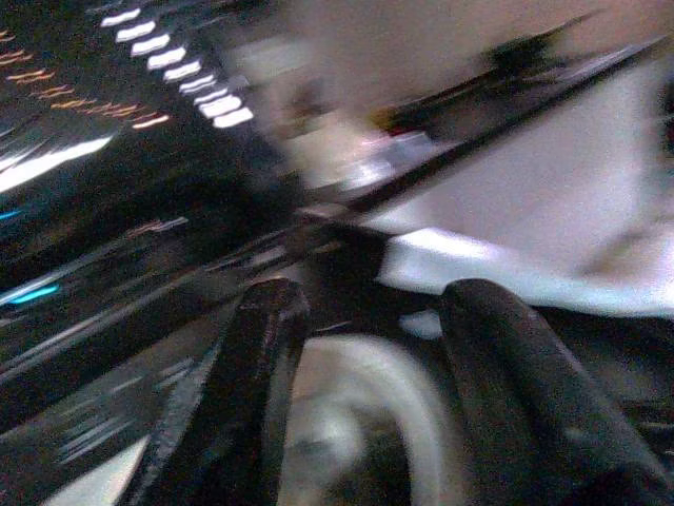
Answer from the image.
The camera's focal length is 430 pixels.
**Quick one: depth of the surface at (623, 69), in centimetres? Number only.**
90.8

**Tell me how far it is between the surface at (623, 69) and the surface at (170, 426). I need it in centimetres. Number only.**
113.2

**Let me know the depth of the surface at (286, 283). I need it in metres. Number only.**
0.097

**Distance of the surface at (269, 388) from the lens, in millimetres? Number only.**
67

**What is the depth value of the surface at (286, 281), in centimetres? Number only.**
9.9

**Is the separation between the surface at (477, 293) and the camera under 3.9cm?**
no

